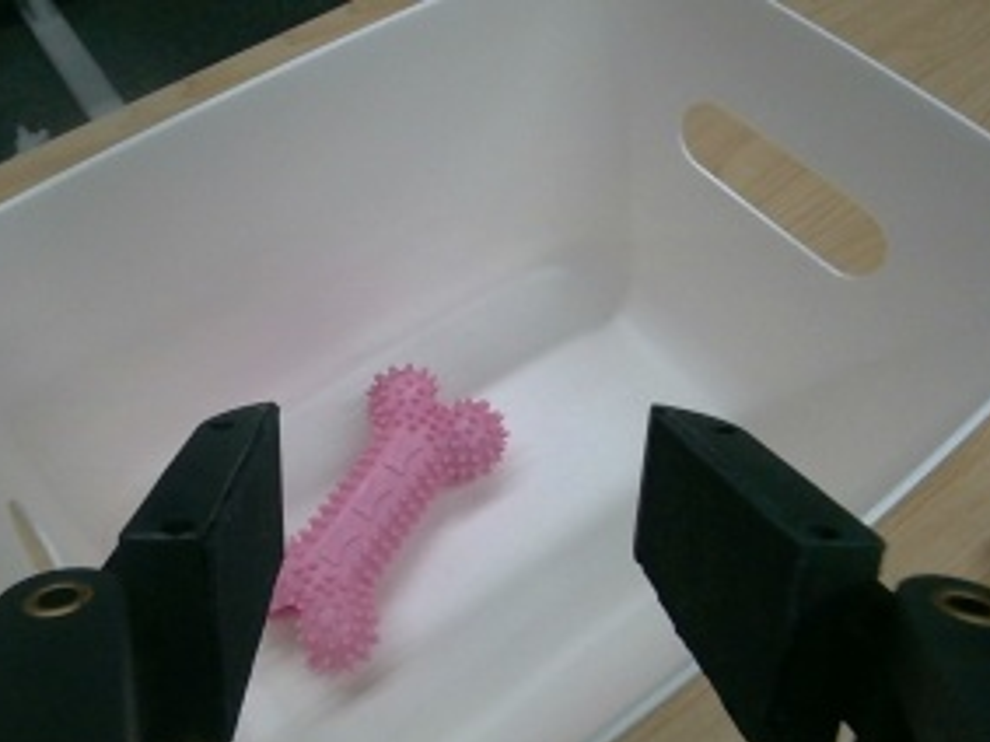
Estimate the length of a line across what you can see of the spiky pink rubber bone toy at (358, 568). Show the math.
Actual size: about 10.8 cm
Edge pixels: (309, 662), (449, 400)
Size in the image = sqrt((449 - 309)^2 + (662 - 400)^2) = 297 px
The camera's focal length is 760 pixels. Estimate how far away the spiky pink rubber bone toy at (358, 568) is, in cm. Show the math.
Depth = focal length * actual size / size in the image = 760 * 10.8 / 297 = 27.6 cm
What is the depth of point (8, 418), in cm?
21.9
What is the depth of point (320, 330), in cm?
31.1
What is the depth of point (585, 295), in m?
0.34
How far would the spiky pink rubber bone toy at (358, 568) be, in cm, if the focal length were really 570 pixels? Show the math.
Depth = focal length * actual size / size in the image = 570 * 10.8 / 297 = 20.7 cm
